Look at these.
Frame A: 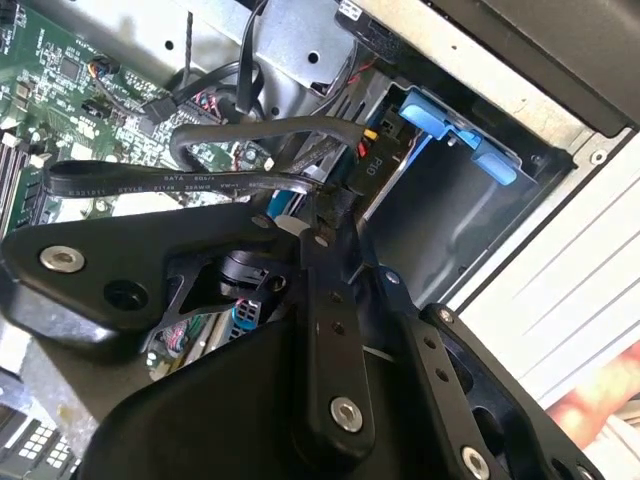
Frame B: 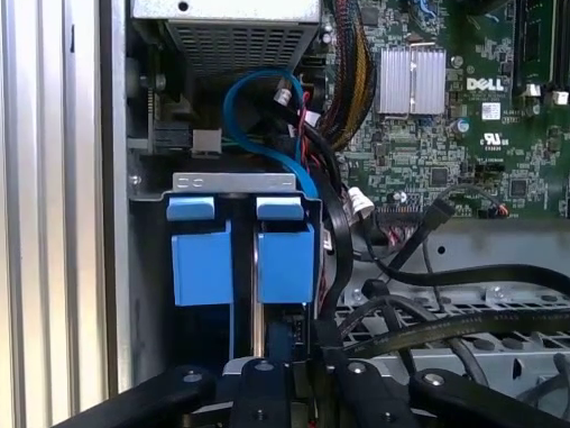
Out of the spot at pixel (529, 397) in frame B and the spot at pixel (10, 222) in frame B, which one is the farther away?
Seen from the camera, of the spot at pixel (529, 397) in frame B and the spot at pixel (10, 222) in frame B the further one is the spot at pixel (10, 222) in frame B.
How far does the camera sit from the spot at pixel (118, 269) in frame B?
Judging by eye, the spot at pixel (118, 269) in frame B is 0.14 m from the camera.
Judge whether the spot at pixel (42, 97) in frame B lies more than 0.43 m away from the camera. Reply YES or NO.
NO
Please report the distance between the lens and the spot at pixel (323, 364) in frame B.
The depth of the spot at pixel (323, 364) in frame B is 0.13 m.
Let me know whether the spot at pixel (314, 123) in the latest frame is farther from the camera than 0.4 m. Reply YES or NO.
NO
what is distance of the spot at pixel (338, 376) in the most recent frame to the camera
From where the picture was taken, the spot at pixel (338, 376) in the most recent frame is about 0.11 m away.
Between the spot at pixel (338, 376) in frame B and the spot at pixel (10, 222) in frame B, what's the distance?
distance from the spot at pixel (338, 376) in frame B to the spot at pixel (10, 222) in frame B is roughly 0.28 m
